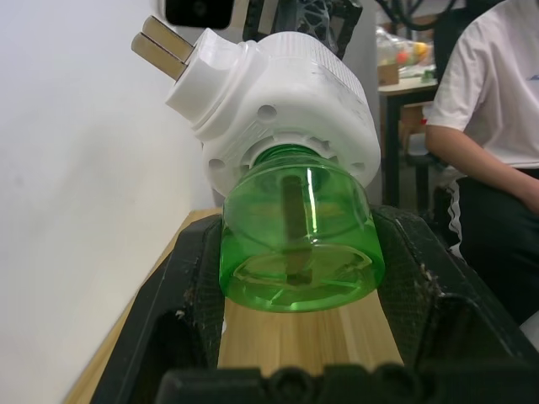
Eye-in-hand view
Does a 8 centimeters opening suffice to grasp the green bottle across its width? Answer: yep
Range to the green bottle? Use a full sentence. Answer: The camera is separated from the green bottle by 7.3 centimeters.
